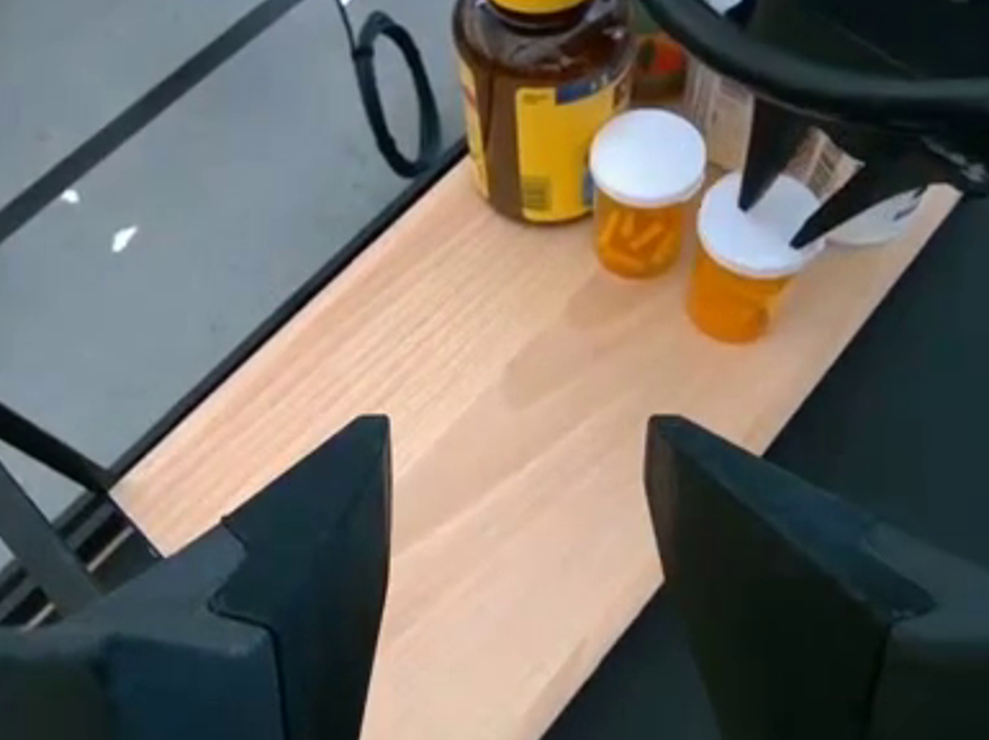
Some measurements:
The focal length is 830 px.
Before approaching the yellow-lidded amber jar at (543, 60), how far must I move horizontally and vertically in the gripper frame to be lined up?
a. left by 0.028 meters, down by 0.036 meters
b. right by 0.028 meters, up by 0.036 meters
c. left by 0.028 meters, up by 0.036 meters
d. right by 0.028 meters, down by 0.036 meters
b.
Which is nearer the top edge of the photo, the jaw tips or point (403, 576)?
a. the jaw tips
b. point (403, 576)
a.
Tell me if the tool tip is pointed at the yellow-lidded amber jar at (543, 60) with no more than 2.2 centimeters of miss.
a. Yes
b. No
b.
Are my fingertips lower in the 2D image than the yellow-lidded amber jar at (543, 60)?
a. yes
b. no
a.
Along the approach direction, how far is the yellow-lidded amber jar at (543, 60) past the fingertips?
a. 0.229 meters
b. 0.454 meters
a.
